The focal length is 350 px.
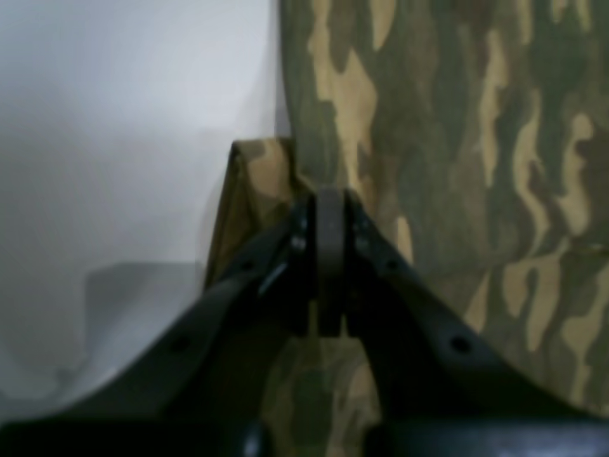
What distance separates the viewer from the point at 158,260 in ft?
0.492

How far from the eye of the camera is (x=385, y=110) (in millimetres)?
139

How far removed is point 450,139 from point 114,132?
140 millimetres

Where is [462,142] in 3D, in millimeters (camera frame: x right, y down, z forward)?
(67, -36, 143)

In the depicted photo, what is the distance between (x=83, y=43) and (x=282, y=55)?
0.267 ft

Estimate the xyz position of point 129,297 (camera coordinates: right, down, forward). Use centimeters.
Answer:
(-7.5, 3.0, 15.2)

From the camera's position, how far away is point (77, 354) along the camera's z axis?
153mm

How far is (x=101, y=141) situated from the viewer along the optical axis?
14.7 centimetres

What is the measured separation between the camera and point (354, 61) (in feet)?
0.450

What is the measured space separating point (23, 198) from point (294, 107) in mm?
120

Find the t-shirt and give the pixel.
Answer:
(513, 159)

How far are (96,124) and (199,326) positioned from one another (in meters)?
0.119

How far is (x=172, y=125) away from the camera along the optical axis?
14.5 centimetres

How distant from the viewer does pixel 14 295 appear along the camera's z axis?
0.153m

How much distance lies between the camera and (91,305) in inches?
6.00
